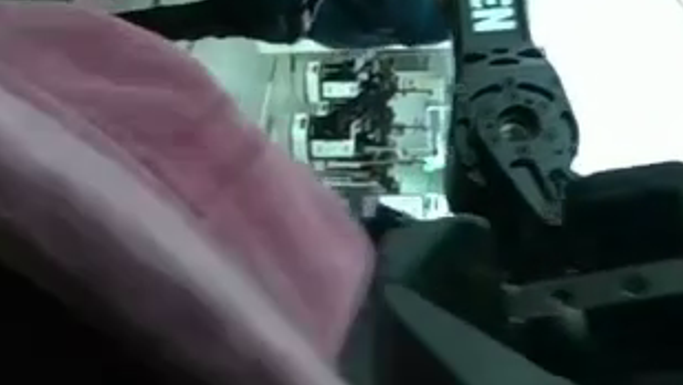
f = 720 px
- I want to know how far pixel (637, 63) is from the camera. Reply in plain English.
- It's 384.9 centimetres away.
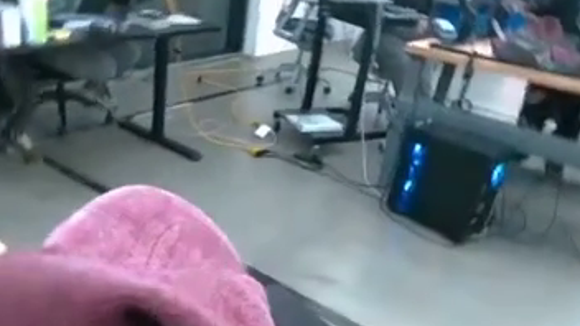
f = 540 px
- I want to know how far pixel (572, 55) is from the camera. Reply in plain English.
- It's 290.9 centimetres away.
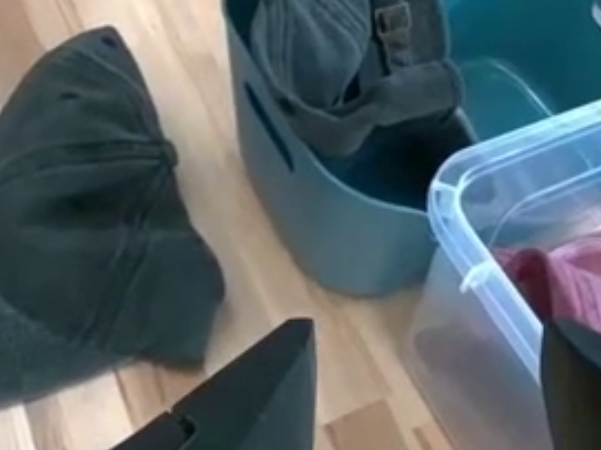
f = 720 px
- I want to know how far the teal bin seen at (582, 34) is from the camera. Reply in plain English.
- It's 49.4 centimetres away.
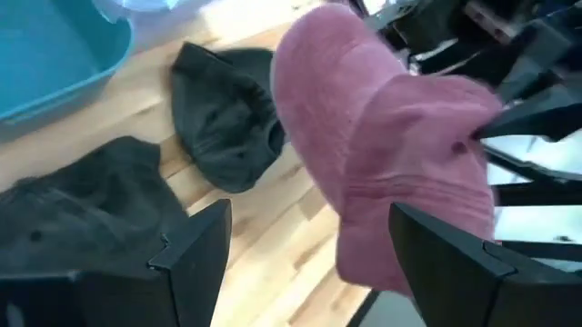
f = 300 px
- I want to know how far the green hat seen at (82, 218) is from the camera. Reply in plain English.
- It's 25.7 centimetres away.
